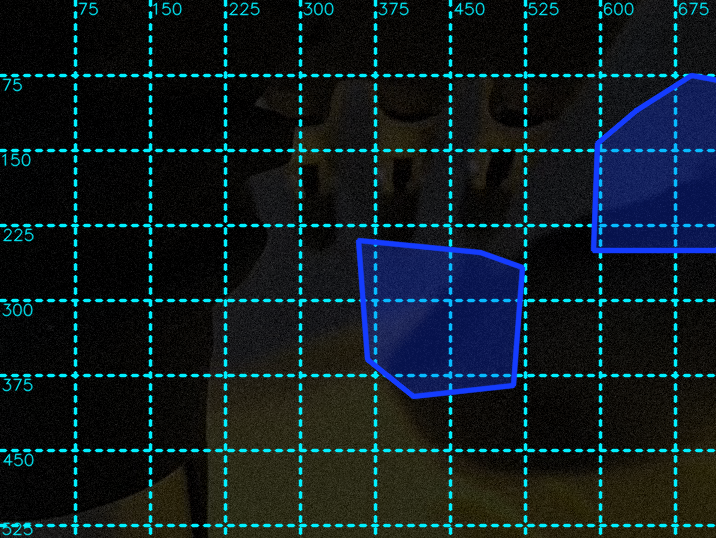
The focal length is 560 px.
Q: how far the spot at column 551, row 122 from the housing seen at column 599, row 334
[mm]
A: Roughly 73 millimeters in a straight line.
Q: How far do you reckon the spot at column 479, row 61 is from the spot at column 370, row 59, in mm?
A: ~19 millimeters
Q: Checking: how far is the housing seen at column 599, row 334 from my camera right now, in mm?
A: Approximately 180 millimeters.
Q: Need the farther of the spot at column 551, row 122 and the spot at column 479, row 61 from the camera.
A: The spot at column 551, row 122, by depth.
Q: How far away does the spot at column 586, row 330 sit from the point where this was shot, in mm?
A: Close to 180 millimeters.
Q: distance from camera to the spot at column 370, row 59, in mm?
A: I'd say 93 millimeters.
